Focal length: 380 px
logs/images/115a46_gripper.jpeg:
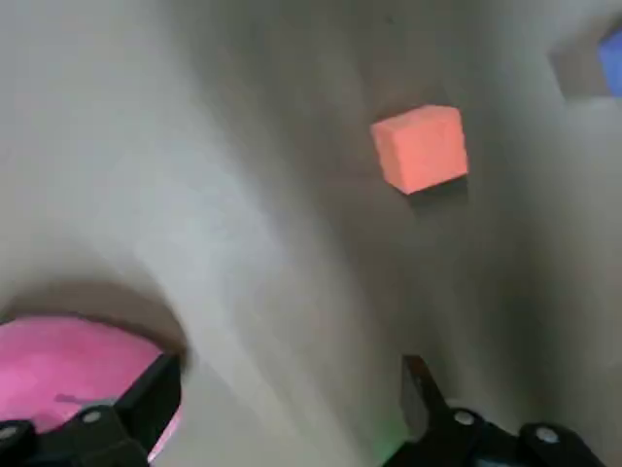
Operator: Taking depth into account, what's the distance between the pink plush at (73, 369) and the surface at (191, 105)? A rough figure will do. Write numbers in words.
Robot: Ten inches
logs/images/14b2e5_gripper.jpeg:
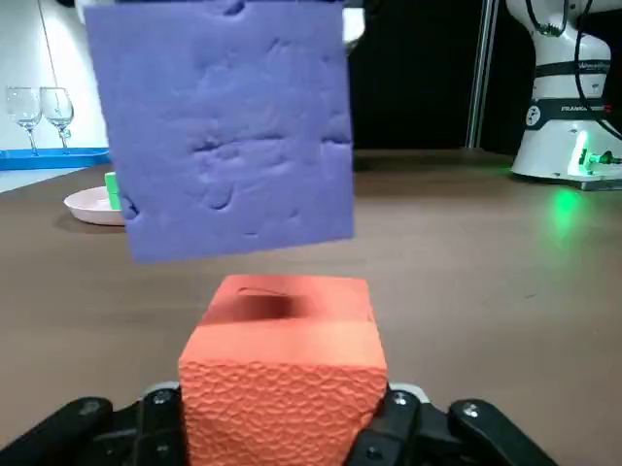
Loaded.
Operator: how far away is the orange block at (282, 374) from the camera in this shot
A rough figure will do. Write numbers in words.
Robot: Four inches
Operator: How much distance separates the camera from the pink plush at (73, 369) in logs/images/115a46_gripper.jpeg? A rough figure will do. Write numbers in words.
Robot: Twelve inches
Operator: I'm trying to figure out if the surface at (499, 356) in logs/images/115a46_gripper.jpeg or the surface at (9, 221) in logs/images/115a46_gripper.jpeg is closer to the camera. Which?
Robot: The surface at (9, 221) in logs/images/115a46_gripper.jpeg
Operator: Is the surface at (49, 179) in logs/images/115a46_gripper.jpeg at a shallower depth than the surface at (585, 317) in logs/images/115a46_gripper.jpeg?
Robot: Yep
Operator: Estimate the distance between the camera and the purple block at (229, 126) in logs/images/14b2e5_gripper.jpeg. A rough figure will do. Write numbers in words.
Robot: Three inches
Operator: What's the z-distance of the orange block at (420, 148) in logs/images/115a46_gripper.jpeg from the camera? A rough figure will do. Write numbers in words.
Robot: Thirteen inches
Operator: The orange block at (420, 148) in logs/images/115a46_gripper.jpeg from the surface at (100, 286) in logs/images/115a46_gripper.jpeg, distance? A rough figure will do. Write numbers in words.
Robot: Fourteen inches
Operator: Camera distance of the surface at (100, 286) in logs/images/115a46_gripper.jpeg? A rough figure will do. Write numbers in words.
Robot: Fifteen inches
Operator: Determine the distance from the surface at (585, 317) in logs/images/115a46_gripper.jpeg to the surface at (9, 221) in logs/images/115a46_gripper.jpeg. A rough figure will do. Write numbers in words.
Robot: Twenty-eight inches
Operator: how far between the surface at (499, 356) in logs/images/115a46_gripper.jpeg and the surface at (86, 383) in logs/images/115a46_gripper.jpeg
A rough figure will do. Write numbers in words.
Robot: Twenty inches
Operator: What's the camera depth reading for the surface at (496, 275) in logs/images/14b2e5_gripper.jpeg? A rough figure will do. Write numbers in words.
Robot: Twelve inches
